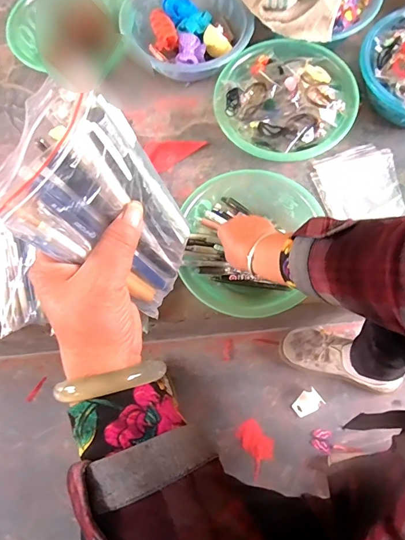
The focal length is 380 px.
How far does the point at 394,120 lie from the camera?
27.76 inches

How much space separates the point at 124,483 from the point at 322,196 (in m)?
0.579

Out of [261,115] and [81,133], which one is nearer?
[81,133]

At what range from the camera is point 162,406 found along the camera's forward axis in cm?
26.3

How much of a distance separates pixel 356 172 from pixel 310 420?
476mm

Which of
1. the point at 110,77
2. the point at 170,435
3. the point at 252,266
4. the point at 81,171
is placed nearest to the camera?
the point at 81,171

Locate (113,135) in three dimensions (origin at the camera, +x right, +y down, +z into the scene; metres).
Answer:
(-0.053, -0.080, 0.240)

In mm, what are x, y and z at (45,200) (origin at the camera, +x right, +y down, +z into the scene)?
(-83, -36, 211)

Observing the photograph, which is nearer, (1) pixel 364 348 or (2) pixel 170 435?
(2) pixel 170 435

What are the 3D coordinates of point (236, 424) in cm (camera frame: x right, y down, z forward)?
(6.8, 30.8, 73.6)

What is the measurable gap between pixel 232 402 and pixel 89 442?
1.841 feet

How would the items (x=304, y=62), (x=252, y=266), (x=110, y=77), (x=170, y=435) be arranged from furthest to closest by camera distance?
(x=110, y=77)
(x=304, y=62)
(x=252, y=266)
(x=170, y=435)

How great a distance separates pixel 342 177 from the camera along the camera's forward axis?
26.70 inches

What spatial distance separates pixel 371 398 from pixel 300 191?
43.9cm

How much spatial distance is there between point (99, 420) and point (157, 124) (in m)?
0.653

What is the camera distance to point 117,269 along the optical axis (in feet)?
0.779

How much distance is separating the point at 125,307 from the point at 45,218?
6.9 centimetres

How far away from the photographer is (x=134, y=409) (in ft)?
0.779

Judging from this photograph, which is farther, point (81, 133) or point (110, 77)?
point (110, 77)

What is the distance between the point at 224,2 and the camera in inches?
31.20

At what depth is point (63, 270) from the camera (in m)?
0.242

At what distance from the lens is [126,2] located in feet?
2.544

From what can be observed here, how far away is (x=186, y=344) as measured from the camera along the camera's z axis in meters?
0.792
